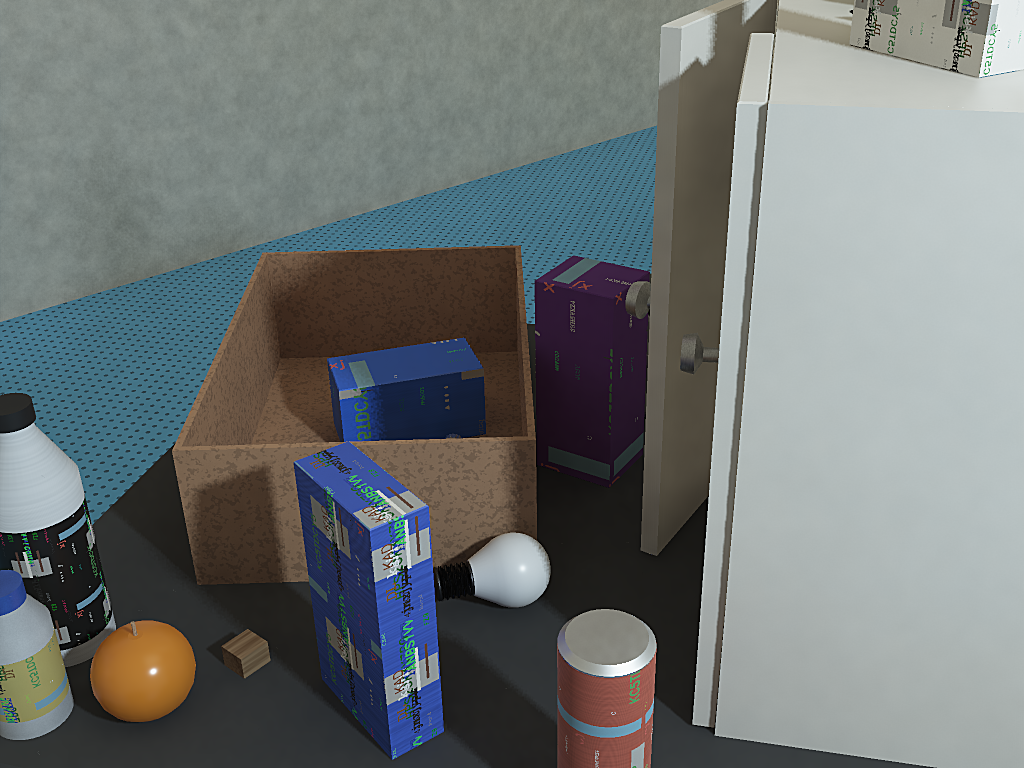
If I'm looking through this camera, how far away is the bottle at (50, 532) (meters)?
Answer:
0.748 m
How far is the bulb at (498, 572) from me, looking through this camera (meters)?
Answer:
0.813 m
Between the bottle at (50, 532) and the bulb at (498, 572), how far is it (meters)?
Answer:
0.302 m
